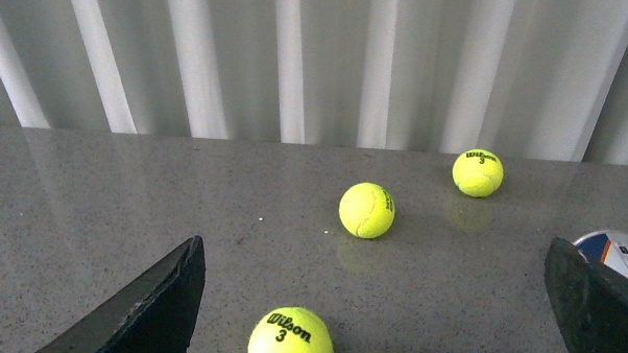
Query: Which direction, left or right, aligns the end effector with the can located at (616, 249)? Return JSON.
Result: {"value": "right"}
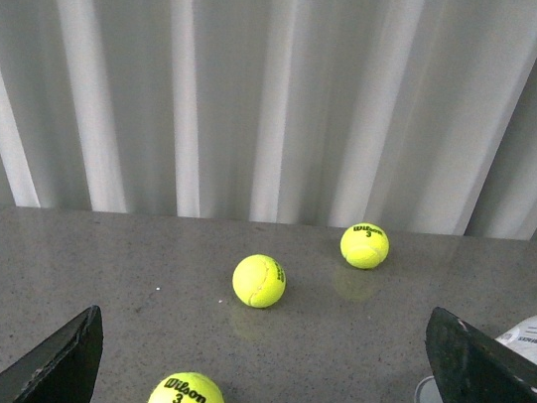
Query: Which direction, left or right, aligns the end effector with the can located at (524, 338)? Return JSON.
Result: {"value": "right"}
